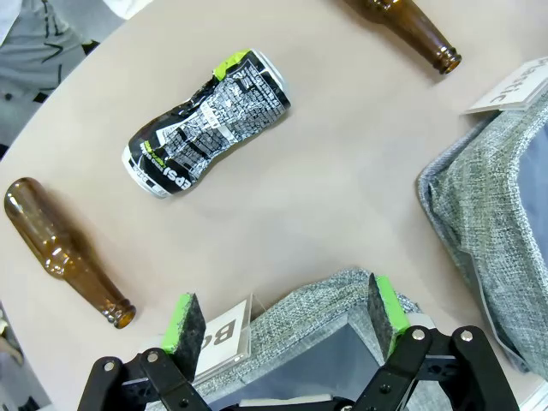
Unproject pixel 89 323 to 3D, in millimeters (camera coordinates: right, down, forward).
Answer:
(-189, 115, 263)

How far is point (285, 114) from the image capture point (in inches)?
9.95

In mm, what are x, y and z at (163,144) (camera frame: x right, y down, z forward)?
(-80, -48, 212)

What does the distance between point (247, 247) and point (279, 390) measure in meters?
0.123

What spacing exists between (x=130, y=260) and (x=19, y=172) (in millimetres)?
218

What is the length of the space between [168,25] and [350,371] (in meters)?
0.379

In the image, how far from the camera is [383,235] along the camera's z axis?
0.232m

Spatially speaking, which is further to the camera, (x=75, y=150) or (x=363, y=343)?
(x=75, y=150)

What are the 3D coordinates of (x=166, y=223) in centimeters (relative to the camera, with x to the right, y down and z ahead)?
(-9.4, 1.2, 25.9)

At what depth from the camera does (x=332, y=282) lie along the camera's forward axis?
8.17 inches

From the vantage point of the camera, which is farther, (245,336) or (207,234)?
(207,234)

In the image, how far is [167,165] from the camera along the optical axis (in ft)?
0.719

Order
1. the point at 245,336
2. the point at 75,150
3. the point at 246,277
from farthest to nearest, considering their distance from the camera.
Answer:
the point at 75,150, the point at 246,277, the point at 245,336

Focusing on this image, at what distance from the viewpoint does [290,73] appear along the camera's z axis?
256 millimetres

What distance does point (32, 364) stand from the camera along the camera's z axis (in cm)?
27.4

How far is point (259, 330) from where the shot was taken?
18.4 centimetres

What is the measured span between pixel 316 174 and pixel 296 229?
0.046 m

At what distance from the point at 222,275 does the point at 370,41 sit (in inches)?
9.74

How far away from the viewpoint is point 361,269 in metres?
0.231

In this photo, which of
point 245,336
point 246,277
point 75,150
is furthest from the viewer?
point 75,150

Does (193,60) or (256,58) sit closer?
(256,58)

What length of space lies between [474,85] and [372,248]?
0.604 ft

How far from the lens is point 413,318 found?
105 mm
